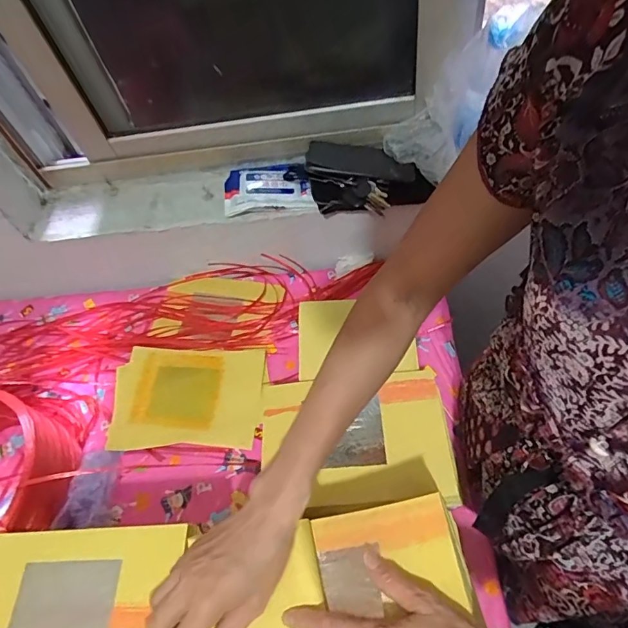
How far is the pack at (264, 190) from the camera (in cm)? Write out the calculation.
Endpoints: (223, 194), (310, 184)
Physical span ≈ 14.4 cm
Span in the image = √((310 - 223)² + (194 - 184)²) = 88 px
Focal length ≈ 460 px
Distance from the camera = focal length × physical span / span in the image = 460 × 14.4 / 88 = 75.3 cm
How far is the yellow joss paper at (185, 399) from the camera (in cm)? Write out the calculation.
Endpoints: (114, 399), (262, 401)
Physical span ≈ 24.0 cm
Span in the image = √((262 - 114)² + (401 - 399)²) = 148 px
Distance from the camera = focal length × physical span / span in the image = 460 × 24.0 / 148 = 74.6 cm
